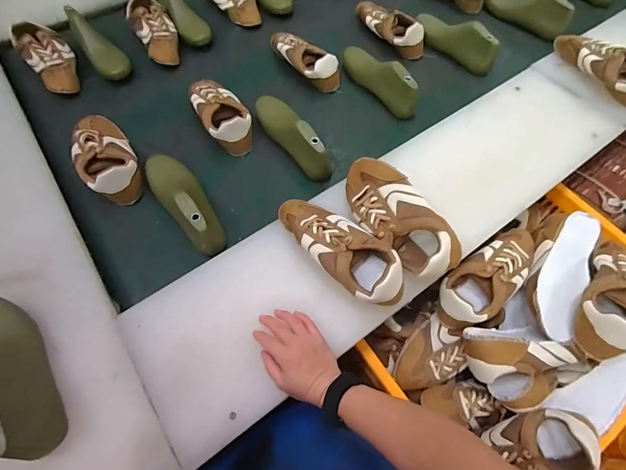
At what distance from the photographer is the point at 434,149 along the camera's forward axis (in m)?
0.625

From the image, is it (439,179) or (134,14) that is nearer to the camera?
(439,179)

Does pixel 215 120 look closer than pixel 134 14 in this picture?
Yes

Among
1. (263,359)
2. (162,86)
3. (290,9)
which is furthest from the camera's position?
(290,9)

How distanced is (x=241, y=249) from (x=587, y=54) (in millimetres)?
855

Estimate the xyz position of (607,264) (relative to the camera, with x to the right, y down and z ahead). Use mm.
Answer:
(472, 47, 521)

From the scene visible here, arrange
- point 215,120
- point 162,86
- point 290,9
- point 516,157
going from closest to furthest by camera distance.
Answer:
point 516,157 < point 215,120 < point 162,86 < point 290,9

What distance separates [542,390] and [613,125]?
0.554 meters

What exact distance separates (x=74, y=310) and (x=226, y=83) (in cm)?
55.8

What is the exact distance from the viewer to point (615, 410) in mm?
513

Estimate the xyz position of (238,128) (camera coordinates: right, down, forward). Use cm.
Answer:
(-15.0, -21.6, 66.0)

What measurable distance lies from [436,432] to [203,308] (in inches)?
13.41

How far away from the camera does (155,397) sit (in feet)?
1.440

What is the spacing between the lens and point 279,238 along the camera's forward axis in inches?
21.88

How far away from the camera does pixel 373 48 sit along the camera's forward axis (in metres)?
0.857

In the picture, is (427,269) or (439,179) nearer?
(427,269)

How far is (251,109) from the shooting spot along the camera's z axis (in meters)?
0.731

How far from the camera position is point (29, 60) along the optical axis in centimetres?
73.6

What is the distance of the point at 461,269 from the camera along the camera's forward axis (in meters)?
0.570

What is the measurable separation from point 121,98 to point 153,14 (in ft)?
0.744

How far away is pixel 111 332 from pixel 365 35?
895 mm

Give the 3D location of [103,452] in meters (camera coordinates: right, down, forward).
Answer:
(-0.265, 0.274, 0.410)

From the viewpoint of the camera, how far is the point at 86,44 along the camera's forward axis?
2.532 feet
